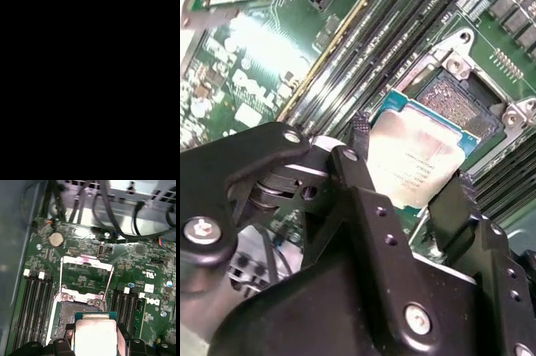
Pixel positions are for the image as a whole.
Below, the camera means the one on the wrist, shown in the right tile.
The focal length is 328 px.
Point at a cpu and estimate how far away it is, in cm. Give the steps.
Position in the image: (425, 146)
Opposite edges: (370, 130), (448, 179)
Apparent size = sqrt((448 - 370)^2 + (179 - 130)^2) = 92 px
Real size ≈ 4.2 cm
Distance = focal length * real size / apparent size = 328 * 4.2 / 92 = 15.0 cm
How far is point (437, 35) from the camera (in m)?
0.168
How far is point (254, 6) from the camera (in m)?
0.151
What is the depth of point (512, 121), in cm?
18.6
